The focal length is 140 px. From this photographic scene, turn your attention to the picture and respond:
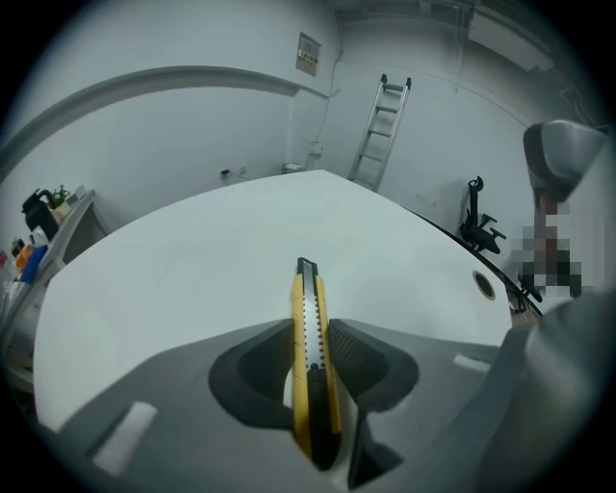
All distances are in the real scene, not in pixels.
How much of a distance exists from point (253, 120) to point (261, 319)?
1839 mm

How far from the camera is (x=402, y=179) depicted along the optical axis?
175.0 centimetres

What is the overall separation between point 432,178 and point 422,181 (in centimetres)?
15.3

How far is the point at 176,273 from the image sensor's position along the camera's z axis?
130 millimetres

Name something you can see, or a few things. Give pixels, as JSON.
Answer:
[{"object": "utility knife", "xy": [304, 298]}, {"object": "white table", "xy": [192, 259]}]

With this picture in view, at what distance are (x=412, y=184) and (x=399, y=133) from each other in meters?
0.719

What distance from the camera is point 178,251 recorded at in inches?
5.96

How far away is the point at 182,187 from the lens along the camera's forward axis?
1.014 metres

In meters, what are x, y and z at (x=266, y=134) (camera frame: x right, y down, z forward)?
(-0.502, -1.300, 1.398)

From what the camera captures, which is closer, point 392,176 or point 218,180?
point 218,180

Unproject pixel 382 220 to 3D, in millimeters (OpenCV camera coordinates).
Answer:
(136, -50, 252)

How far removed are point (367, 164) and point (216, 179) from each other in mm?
1940

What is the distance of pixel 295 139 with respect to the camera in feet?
5.622

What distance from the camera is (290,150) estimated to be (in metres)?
1.776

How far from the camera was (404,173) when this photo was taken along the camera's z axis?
1.690 m

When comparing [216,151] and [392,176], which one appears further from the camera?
[392,176]

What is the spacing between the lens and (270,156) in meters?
1.629

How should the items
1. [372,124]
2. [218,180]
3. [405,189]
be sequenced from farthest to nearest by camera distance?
[405,189]
[372,124]
[218,180]
